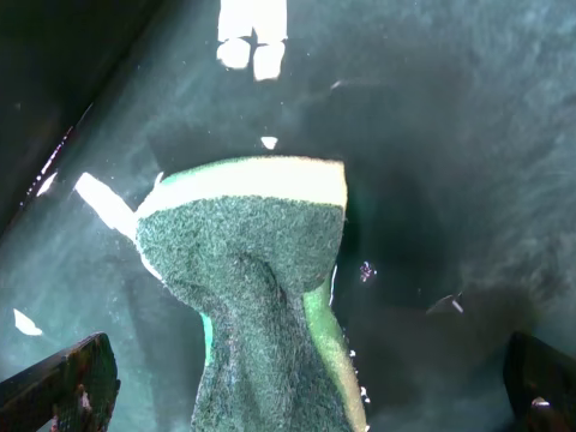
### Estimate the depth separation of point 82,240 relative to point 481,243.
0.021 m.

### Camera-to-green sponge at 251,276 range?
0.100 m.

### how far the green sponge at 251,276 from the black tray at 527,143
0.086 m.

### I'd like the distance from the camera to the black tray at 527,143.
0.106 m.

